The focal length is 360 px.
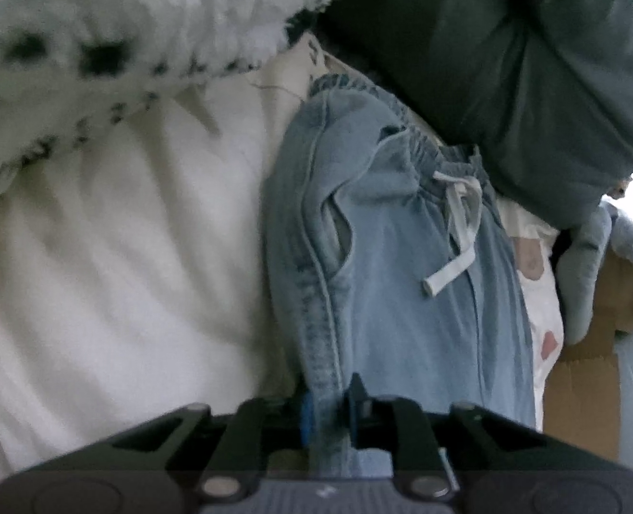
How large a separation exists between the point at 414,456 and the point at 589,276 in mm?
650

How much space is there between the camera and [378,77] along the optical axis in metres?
0.348

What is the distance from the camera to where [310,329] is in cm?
12.8

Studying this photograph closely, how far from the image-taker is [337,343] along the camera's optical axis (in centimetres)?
12.7

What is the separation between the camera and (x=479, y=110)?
0.363 m

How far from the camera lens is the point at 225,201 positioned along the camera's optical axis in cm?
14.7

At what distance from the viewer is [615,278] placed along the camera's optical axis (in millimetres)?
592

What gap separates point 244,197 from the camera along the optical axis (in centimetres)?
15.5

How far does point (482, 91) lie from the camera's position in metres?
0.338

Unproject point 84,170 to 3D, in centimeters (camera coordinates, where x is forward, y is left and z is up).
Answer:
(10.5, 8.4, 3.3)

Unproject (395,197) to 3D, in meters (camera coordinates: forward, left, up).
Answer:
(0.240, -0.055, 0.043)

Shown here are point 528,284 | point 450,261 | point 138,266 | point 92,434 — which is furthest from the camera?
point 528,284

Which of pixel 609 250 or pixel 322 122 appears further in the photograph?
pixel 609 250

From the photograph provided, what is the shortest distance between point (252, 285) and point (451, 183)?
213 millimetres

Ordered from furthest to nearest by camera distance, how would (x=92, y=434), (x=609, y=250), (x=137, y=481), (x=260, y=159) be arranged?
(x=609, y=250) → (x=260, y=159) → (x=92, y=434) → (x=137, y=481)

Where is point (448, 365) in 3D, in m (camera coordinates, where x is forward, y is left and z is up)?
(0.251, -0.103, -0.084)

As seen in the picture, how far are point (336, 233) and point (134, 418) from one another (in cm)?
10.5

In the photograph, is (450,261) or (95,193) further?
(450,261)

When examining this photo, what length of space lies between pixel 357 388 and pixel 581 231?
637 millimetres

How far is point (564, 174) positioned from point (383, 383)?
46.5 cm

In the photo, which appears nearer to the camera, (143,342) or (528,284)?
(143,342)

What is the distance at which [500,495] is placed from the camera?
0.045 meters

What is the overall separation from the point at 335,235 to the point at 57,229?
0.349 ft
